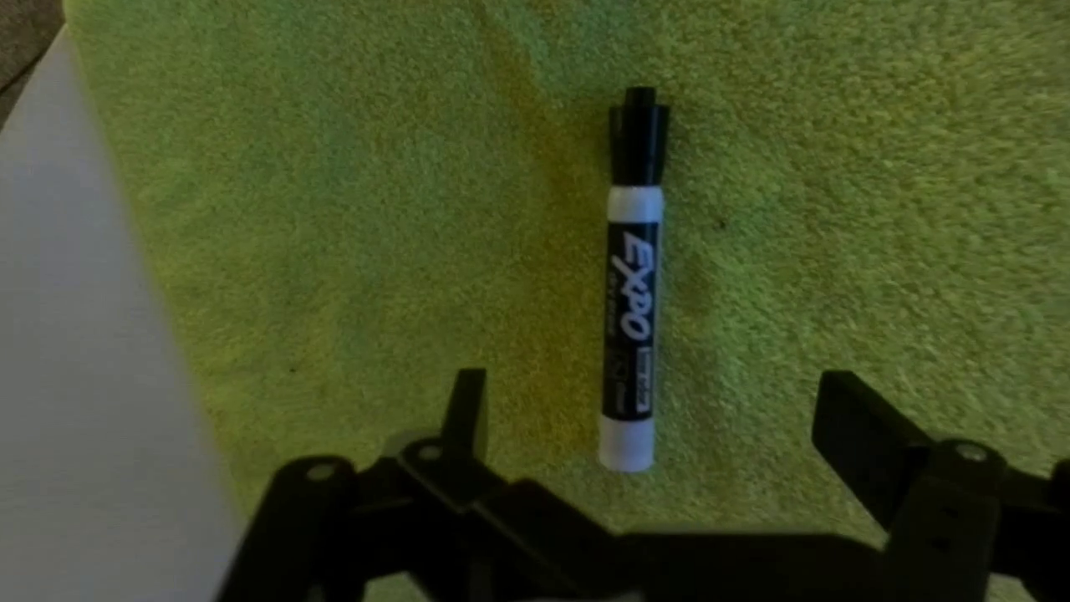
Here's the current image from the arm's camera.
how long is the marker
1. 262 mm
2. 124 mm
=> 2
